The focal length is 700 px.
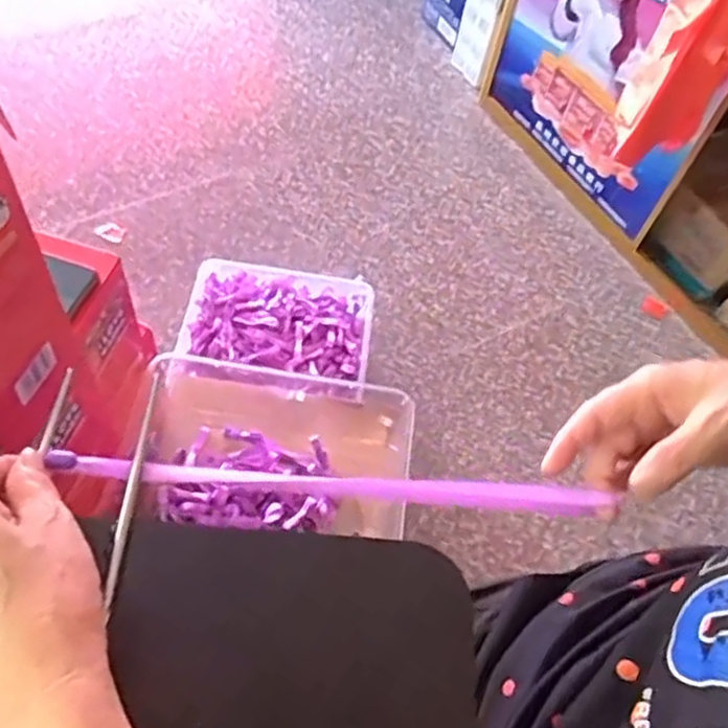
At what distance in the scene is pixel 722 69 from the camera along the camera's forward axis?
3.986 ft

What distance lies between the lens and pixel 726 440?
353 millimetres

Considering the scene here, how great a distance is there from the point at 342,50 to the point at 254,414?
53.93 inches

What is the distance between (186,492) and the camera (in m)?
0.836

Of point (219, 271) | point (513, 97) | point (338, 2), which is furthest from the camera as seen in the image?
point (338, 2)

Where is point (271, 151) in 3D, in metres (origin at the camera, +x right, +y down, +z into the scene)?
(-0.219, -0.504, 1.658)

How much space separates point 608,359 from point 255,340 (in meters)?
0.726

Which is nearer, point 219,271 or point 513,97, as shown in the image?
point 219,271

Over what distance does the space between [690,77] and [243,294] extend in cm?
87.2

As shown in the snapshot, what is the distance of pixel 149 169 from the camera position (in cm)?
157.3

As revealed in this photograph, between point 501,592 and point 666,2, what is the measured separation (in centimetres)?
123.5

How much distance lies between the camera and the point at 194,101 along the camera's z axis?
1736 millimetres

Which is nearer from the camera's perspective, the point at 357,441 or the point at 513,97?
the point at 357,441

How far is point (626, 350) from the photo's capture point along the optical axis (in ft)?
4.745

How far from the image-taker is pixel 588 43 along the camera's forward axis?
1.472 m

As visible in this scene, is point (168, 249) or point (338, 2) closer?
point (168, 249)

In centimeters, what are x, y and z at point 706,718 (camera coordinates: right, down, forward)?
(11.8, 12.2, 24.2)

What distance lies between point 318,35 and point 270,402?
1.435 m

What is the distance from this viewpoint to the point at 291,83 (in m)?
1.833

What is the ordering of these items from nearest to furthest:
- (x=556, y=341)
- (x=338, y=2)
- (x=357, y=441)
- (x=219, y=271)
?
(x=357, y=441) → (x=219, y=271) → (x=556, y=341) → (x=338, y=2)

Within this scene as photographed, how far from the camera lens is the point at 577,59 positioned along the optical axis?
4.963 feet

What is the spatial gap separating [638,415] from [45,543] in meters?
0.302

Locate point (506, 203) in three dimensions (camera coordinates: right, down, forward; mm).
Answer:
(337, -379, 1650)
